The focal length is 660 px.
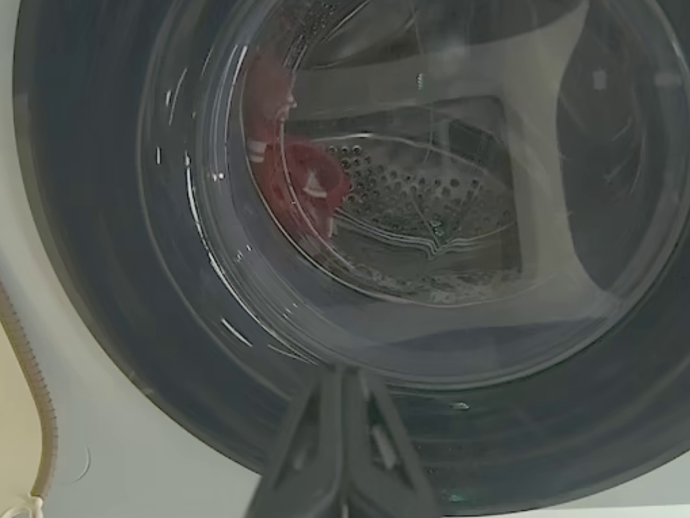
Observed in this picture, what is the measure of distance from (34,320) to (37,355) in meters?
0.029

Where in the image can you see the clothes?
(301, 181)

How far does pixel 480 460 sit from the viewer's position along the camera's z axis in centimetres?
42.6

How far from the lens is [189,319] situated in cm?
41.0

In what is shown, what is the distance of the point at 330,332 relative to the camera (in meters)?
0.456

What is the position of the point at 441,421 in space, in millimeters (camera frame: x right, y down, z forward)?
(64, 108, 435)

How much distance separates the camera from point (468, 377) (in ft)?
1.431

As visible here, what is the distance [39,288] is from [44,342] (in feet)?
0.140

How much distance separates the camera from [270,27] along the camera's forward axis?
0.341 m

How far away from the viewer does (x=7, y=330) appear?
0.418 metres

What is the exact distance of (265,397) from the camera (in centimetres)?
42.5

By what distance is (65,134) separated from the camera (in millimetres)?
342

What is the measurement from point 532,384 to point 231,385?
0.193 metres

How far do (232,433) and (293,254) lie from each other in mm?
125

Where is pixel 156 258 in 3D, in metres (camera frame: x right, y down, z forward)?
(-0.112, 0.000, 0.392)
